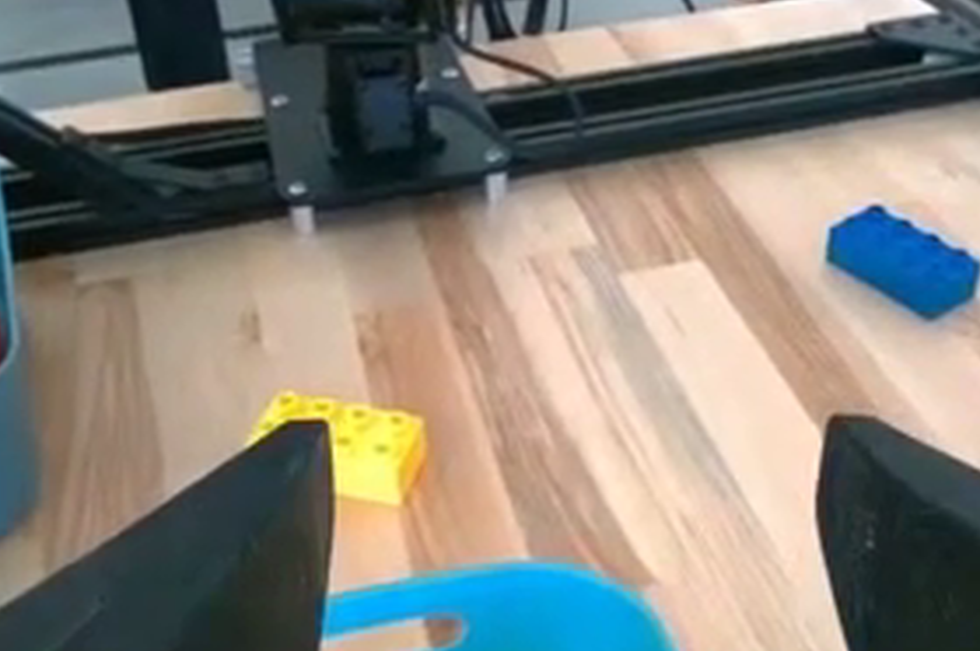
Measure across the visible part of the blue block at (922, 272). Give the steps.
True span ≈ 7.2 cm
Edge pixels: (833, 224), (972, 300)
Span in pixels = √((972 − 833)² + (300 − 224)²) = 158 px
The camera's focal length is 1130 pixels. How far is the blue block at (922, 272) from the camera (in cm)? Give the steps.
Depth = focal length × true span ÷ span in pixels = 1130 × 7.2 ÷ 158 = 51.5 cm
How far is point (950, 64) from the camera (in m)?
0.687
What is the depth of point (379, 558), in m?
0.424
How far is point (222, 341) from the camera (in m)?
0.536
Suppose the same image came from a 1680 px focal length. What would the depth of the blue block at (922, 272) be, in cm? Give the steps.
Depth = focal length × true span ÷ span in pixels = 1680 × 7.2 ÷ 158 = 76.6 cm
